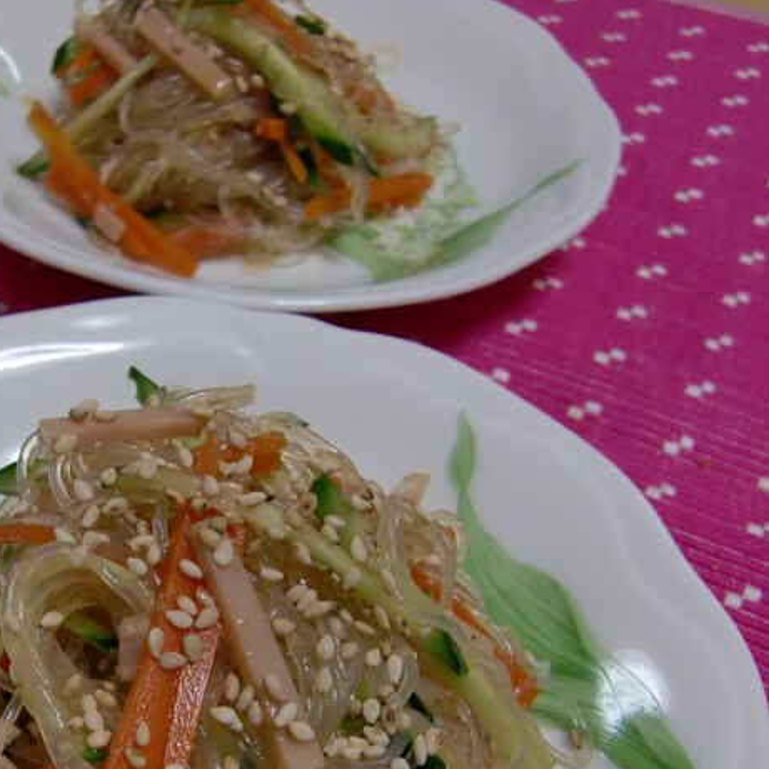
Question: In this picture, how far from the camera is the orange carrot strip near (x=109, y=201), in cm?
Answer: 35.2 centimeters

Question: Which lies at a shorter distance from the camera: the spot at (x=611, y=514) or the spot at (x=759, y=206)?
Answer: the spot at (x=611, y=514)

Question: Does the camera see the spot at (x=559, y=729) from a shorter distance than the spot at (x=763, y=251)? Answer yes or no.
Answer: yes

Question: Estimate the true distance between the spot at (x=759, y=206) and the orange carrot strip near (x=109, y=201). (in cm)
Answer: 15.0 centimeters

Question: how far is it the spot at (x=763, y=251) to the spot at (x=611, y=514)
(in cm)
Answer: 13.5 centimeters

